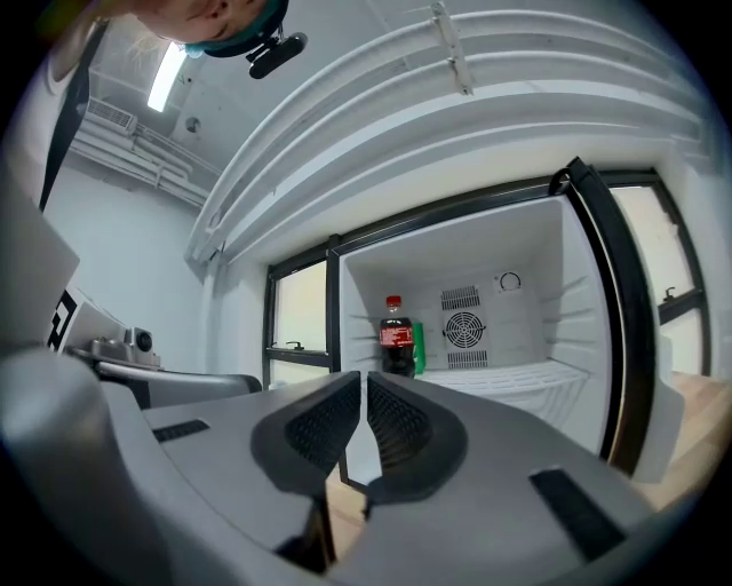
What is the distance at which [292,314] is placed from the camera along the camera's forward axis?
1460 millimetres

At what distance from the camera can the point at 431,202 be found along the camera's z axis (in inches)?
37.56

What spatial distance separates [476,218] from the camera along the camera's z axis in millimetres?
203

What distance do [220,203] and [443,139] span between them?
1529 mm

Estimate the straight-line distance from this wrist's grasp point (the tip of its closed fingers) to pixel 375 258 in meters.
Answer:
0.231

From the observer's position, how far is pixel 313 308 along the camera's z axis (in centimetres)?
132.8

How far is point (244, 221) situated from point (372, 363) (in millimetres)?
1648

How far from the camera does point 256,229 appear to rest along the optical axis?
4.678 feet

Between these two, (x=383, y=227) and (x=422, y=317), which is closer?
(x=422, y=317)

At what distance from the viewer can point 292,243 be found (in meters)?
1.326

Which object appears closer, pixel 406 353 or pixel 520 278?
pixel 406 353

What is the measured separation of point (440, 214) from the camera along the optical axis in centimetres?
22.9

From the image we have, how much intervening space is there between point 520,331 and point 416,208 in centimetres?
92.5

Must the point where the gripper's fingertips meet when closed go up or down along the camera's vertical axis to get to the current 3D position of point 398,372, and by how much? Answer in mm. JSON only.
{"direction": "down", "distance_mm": 89}

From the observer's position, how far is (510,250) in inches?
10.28

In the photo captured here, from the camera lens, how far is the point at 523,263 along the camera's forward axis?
300 mm

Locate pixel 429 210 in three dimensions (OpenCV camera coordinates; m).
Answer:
(0.374, -0.480, 0.954)

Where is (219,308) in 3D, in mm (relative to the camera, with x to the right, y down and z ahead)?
(-1777, 226, 1691)

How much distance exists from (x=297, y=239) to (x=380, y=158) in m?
0.837

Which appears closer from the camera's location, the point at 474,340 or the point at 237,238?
the point at 474,340

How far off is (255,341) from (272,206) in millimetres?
1215

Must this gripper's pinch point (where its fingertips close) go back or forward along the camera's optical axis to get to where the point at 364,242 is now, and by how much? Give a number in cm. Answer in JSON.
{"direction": "forward", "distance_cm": 18.8}

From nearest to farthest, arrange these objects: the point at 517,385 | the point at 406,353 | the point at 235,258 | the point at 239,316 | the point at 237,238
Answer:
1. the point at 517,385
2. the point at 406,353
3. the point at 239,316
4. the point at 237,238
5. the point at 235,258

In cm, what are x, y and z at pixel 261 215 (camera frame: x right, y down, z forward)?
(-89.3, -62.3, 125.8)

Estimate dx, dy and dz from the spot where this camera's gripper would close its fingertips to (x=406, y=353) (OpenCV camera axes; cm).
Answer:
(7.5, 5.7, 17.8)

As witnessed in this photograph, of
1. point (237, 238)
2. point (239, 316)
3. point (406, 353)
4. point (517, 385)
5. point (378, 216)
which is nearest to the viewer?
point (517, 385)

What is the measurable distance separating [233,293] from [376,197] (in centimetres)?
169.7
